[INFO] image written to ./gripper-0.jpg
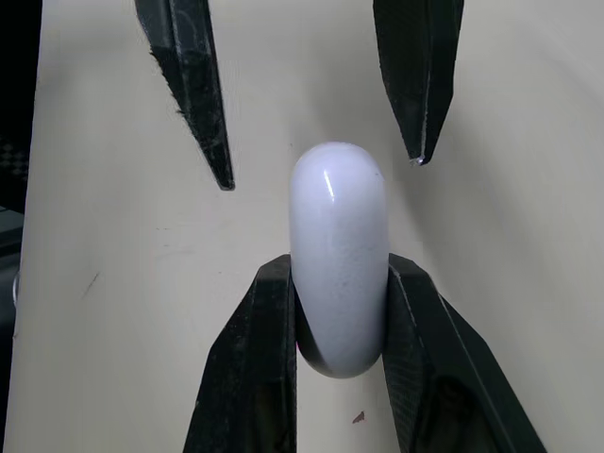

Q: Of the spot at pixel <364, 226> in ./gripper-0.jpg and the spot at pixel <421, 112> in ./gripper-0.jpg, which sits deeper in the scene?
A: Of the spot at pixel <364, 226> in ./gripper-0.jpg and the spot at pixel <421, 112> in ./gripper-0.jpg, the camera is farther from the spot at pixel <421, 112> in ./gripper-0.jpg.
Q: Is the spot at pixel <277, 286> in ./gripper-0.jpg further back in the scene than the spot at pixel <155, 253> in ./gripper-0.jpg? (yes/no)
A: no
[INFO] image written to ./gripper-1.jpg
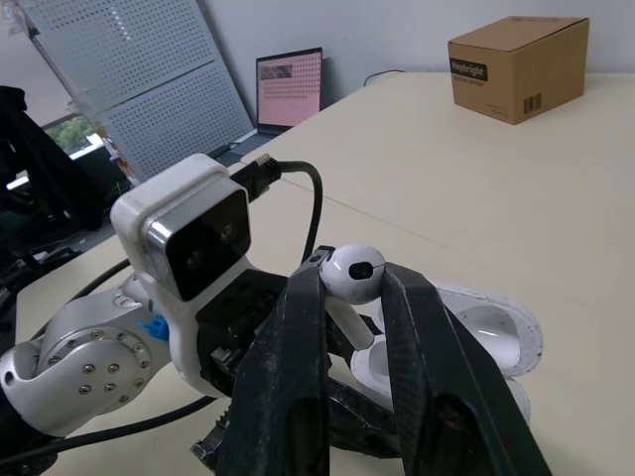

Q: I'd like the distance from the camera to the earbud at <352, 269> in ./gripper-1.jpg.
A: Along the camera's viewing axis, the earbud at <352, 269> in ./gripper-1.jpg is 9.5 cm out.
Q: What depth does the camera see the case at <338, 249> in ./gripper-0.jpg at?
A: The range from the camera to the case at <338, 249> in ./gripper-0.jpg is 6.9 cm.
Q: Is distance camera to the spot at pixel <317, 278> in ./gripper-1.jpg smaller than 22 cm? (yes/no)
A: yes
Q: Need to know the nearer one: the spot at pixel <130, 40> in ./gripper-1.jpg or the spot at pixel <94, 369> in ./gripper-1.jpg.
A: Weighing the spot at pixel <130, 40> in ./gripper-1.jpg against the spot at pixel <94, 369> in ./gripper-1.jpg for camera distance, the nearer is the spot at pixel <94, 369> in ./gripper-1.jpg.
